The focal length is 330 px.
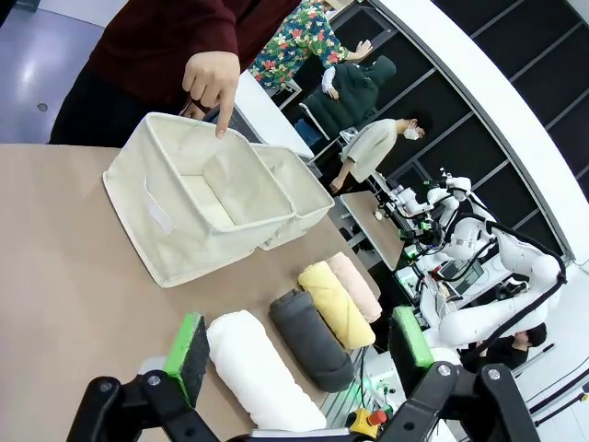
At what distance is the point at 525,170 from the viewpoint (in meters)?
3.42

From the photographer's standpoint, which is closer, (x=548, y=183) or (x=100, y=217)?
(x=100, y=217)

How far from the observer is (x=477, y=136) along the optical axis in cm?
376.1

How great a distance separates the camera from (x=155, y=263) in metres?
0.45

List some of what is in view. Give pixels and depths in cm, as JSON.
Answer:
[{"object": "white towel", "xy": [261, 369], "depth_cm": 40.4}]

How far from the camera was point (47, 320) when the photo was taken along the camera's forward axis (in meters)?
0.28

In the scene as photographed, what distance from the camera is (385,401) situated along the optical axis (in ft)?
3.09

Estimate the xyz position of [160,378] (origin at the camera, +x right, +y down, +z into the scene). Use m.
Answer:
(-0.042, 0.048, 0.093)

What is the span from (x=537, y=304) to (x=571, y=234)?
3.64 metres

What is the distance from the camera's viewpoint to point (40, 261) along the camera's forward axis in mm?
315

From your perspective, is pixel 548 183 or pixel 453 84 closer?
pixel 548 183

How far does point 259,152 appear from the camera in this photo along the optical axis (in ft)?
2.77

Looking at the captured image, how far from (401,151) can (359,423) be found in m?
4.06

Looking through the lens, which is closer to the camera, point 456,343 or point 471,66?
point 456,343

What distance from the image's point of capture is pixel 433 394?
0.271 ft

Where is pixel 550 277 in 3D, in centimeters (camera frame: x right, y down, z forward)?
(74.4, 14.7, 75.3)

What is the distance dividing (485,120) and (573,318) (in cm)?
257.5

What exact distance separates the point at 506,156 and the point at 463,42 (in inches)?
62.38
